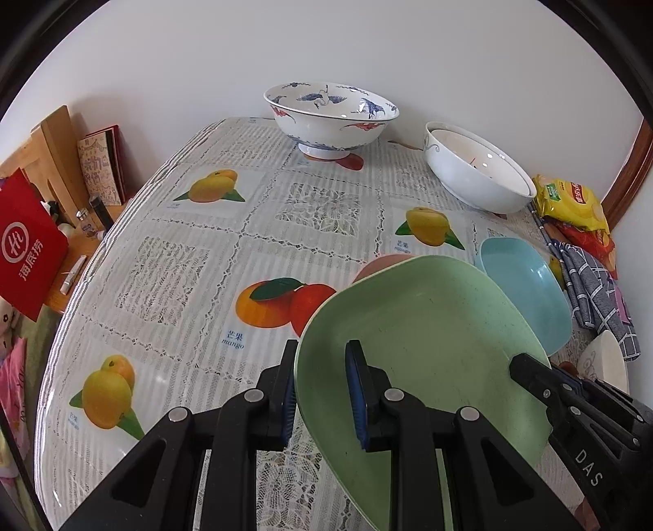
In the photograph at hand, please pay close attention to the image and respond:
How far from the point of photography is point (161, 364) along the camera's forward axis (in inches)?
5.91

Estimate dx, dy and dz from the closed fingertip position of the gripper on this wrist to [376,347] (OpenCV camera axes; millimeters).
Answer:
(30, 0, 3)

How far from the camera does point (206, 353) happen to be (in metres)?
0.161

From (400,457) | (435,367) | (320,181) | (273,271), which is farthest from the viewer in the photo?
(320,181)

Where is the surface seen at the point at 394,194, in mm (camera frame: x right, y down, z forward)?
(88, -109, 284)

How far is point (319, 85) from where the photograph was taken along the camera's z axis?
1.010 ft

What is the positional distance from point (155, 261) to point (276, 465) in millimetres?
196

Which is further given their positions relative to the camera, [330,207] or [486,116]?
[486,116]

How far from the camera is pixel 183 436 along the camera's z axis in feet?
0.183

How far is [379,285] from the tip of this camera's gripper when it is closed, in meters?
0.046

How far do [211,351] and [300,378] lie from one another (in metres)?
0.095

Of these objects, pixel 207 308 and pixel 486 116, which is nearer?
pixel 207 308

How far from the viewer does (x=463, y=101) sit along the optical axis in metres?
0.301

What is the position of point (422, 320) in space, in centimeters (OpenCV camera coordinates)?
(6.1, 2.2, 14.3)

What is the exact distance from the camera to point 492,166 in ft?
1.077

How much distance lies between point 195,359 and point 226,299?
2.08 inches

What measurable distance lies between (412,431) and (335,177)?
285 mm

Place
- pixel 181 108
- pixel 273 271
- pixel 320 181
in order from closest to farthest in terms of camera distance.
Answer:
1. pixel 273 271
2. pixel 320 181
3. pixel 181 108

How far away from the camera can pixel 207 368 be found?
0.512 ft

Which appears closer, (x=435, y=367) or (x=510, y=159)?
(x=435, y=367)

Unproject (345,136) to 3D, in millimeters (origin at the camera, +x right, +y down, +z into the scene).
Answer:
(26, -168, 249)

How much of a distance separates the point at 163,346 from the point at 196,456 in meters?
0.127

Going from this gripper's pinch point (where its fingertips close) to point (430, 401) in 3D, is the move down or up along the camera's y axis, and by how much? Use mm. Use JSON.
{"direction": "down", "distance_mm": 32}

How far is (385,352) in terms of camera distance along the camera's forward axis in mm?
134

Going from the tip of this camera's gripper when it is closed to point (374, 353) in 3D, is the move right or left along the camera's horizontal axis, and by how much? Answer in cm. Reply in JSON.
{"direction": "right", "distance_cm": 2.8}

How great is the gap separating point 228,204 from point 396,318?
0.203m

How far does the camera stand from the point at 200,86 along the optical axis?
1.055 feet
